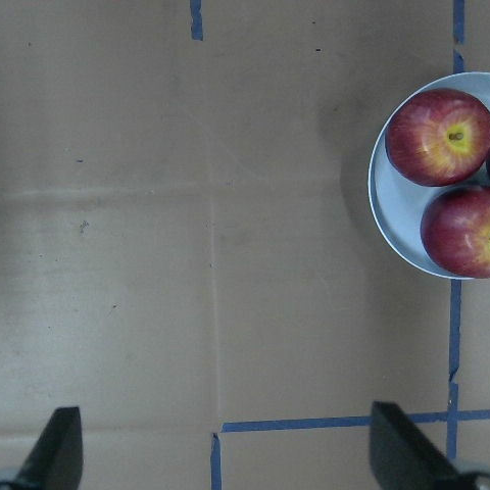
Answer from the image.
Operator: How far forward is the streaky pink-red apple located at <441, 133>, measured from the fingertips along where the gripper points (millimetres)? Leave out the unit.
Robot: 219
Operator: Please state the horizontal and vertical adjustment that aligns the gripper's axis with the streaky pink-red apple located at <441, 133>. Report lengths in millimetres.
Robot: right 181, up 123
